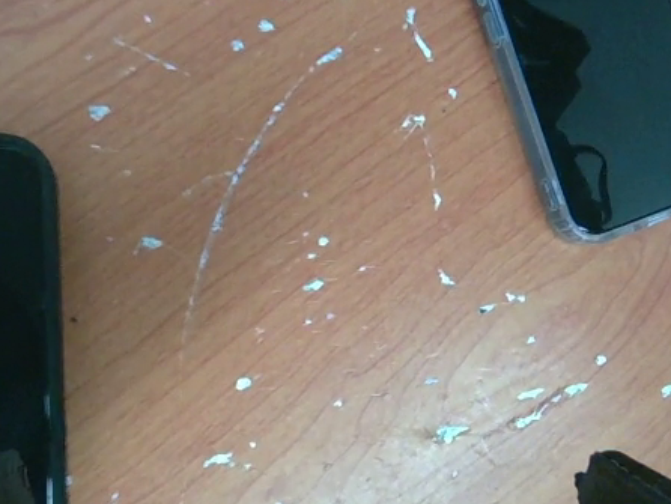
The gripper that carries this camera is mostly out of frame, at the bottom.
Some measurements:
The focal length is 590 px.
Q1. What's the left-right, up-down, front-back correction to get the jaws on the phone at (x=585, y=26)? (Unit: mm)
A1. 104 millimetres to the right, 64 millimetres up and 163 millimetres forward

